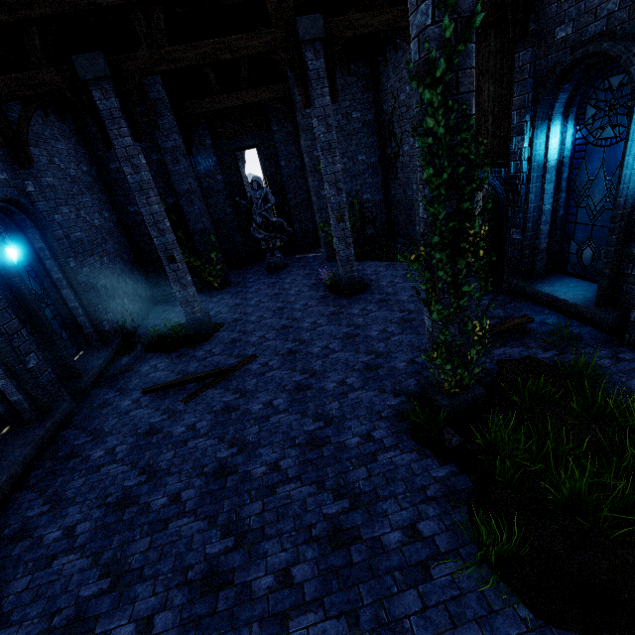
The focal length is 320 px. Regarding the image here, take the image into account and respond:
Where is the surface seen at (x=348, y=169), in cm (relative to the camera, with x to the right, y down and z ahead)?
(132, -625, 1338)

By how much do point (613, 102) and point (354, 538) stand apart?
25.6 feet

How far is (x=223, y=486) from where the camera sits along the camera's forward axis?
4.69 m

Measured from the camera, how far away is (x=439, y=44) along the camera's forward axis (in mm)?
2977

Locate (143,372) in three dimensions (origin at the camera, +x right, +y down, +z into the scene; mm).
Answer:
(-4610, 1458, 8406)

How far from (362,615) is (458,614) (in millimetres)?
886

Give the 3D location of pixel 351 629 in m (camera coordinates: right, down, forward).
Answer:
(0.32, 2.93, 2.98)

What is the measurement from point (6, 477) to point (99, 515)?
172 cm

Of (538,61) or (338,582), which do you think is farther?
(538,61)

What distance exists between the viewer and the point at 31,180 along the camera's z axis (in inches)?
309

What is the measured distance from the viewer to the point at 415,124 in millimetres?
3602

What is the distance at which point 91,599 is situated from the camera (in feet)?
12.0

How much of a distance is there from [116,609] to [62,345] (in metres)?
5.64

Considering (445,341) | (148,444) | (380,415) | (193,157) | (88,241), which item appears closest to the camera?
(445,341)

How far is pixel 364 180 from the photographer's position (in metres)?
13.7

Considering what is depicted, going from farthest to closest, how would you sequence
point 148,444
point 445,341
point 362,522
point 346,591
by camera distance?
point 148,444, point 445,341, point 362,522, point 346,591

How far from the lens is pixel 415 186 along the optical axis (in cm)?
1156

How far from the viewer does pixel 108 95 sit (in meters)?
7.25

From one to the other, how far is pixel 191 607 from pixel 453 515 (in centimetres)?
305

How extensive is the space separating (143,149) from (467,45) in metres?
12.3

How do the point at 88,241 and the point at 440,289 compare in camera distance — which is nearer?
the point at 440,289

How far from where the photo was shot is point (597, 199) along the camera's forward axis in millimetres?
5953

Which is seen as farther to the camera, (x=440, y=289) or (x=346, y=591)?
(x=440, y=289)
